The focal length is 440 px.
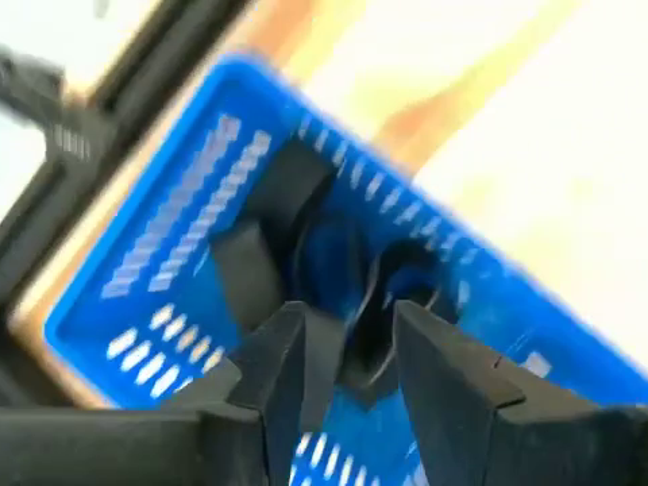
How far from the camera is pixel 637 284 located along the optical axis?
161 millimetres

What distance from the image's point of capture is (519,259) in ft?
0.549

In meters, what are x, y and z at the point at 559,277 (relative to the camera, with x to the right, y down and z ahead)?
(0.089, 0.013, 0.166)

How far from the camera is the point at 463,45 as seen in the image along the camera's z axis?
6.36 inches

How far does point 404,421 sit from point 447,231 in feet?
0.325

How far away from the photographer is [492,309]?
16.8 cm

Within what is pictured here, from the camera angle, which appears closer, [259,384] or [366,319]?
[259,384]

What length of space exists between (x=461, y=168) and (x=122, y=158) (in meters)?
0.139

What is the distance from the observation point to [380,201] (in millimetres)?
163

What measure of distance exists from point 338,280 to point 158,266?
0.069 metres

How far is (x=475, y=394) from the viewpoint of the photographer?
65 mm

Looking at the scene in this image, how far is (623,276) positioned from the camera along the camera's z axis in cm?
16.2

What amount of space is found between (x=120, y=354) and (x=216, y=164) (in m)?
0.075

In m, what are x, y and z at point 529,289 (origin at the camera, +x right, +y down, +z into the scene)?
(0.052, 0.012, 0.112)

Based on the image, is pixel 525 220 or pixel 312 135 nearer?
pixel 312 135

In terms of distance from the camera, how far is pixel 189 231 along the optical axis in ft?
0.542

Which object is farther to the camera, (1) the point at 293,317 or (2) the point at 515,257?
(2) the point at 515,257
